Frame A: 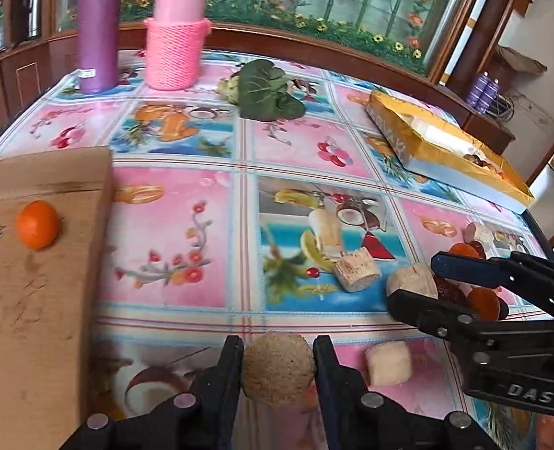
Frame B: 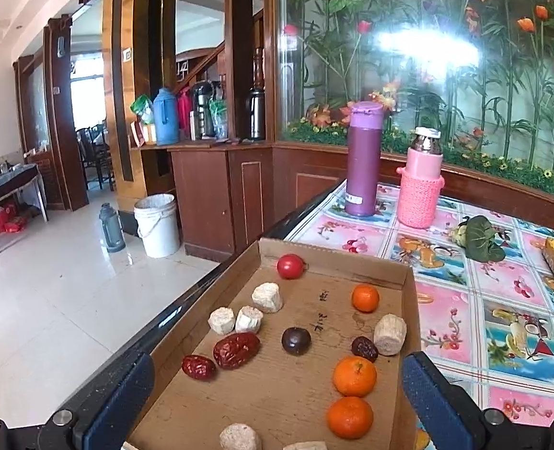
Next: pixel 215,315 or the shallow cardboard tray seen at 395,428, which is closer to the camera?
The shallow cardboard tray seen at 395,428.
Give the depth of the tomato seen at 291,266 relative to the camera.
36.1 centimeters.
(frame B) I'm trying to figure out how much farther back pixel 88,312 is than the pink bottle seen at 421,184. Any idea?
90.4 centimeters.
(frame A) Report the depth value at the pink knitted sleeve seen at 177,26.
29.1 centimeters.
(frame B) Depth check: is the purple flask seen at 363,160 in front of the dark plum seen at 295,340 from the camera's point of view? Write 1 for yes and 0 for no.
0
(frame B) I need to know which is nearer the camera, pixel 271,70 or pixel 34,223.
Pixel 271,70.
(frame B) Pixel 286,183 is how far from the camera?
160.0 centimeters.
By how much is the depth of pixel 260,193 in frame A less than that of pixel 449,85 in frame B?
87.3 centimeters.
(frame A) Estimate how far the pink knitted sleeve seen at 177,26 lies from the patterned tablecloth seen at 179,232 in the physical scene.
28.0 centimeters.
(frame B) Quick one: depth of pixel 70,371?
99.6 centimeters.
